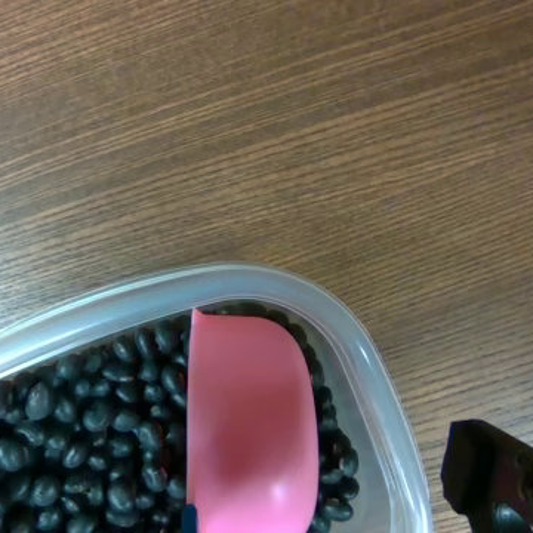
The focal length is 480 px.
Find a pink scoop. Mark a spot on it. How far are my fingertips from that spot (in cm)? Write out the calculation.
Where the fingertips would meet: pixel (225, 441), depth ≈ 9.5 cm
Pink scoop: pixel (252, 413), depth ≈ 13.1 cm
Ahead = object depth − fingertip depth = 13.1 − 9.5 = 3.6 cm
Right of the fingertips ≈ 0.7 cm
Down from the fingertips ≈ 0.6 cm
Distance = √(ahead² + right² + down²) = √(3.6² + 0.7² + 0.6²) = 3.7 cm
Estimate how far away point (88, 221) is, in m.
0.21
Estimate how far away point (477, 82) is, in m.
0.20
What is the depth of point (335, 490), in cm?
16.2
